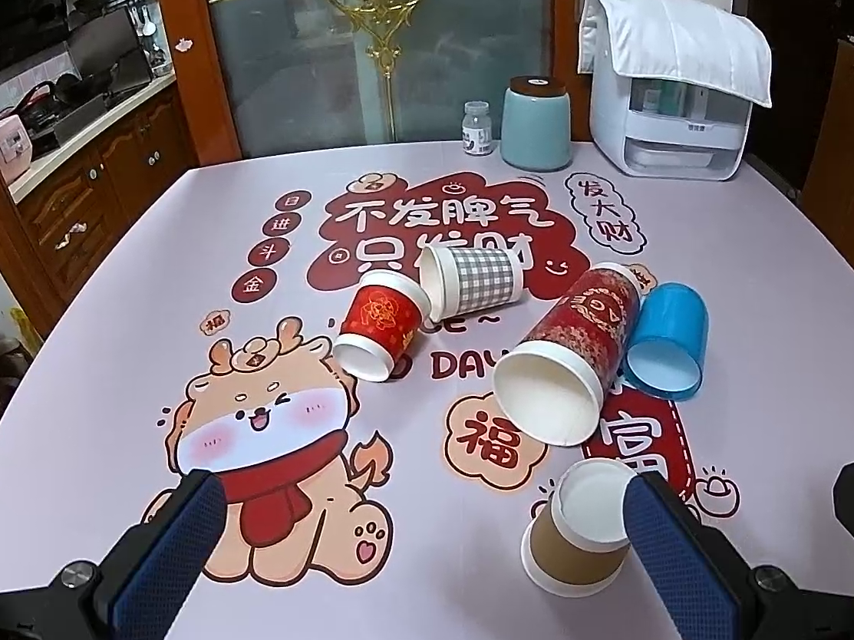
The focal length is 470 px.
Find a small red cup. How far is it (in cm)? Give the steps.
Position in the image: (380, 324)
Endpoints: (358, 379), (404, 275)
Size in pixels = √((404 − 358)² + (379 − 275)²) = 114 px
Actual size ≈ 9.9 cm
Depth = focal length × actual size ÷ size in pixels = 470 × 9.9 ÷ 114 = 40.8 cm
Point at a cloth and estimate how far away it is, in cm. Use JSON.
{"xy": [679, 44], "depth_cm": 49.4}
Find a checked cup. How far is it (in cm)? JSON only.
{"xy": [472, 286], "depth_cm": 42.6}
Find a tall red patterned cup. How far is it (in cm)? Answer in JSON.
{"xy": [568, 355], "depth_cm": 31.0}
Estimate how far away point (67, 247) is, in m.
1.236
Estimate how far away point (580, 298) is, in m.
0.366
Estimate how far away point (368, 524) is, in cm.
32.1
